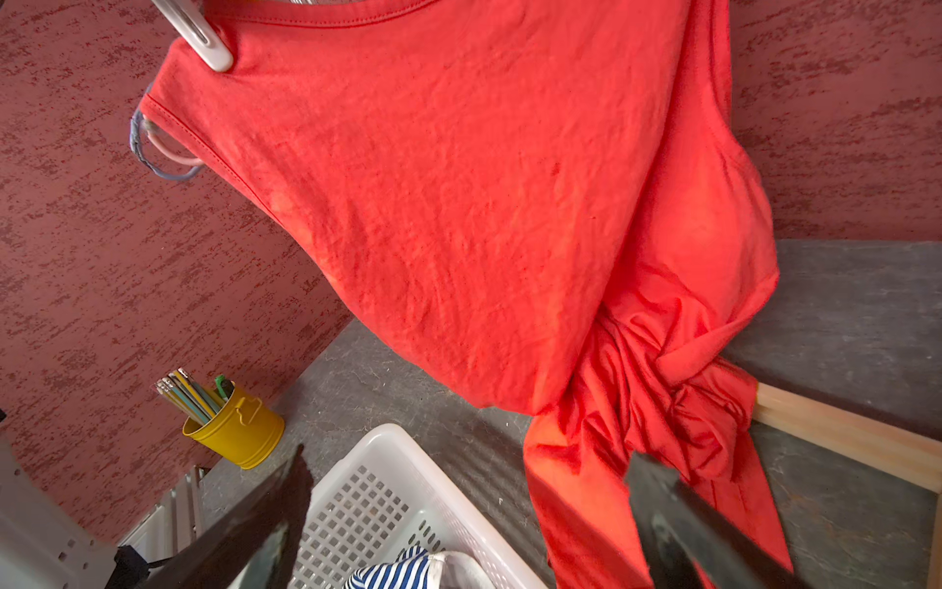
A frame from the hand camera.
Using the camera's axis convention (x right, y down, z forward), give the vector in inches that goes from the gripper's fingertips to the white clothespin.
(-5.4, -6.8, 3.0)

